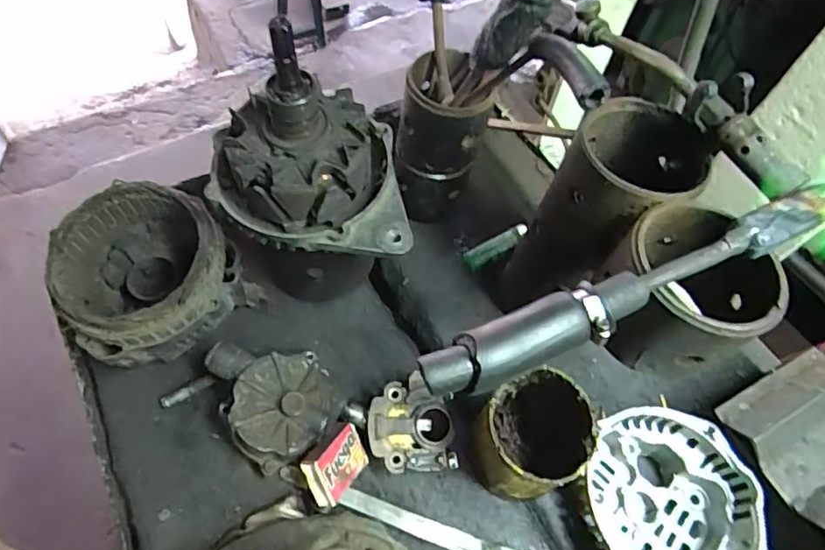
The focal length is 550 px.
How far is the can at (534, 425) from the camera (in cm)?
40.5
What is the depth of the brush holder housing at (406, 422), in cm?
46.1
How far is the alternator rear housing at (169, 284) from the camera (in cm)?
47.1
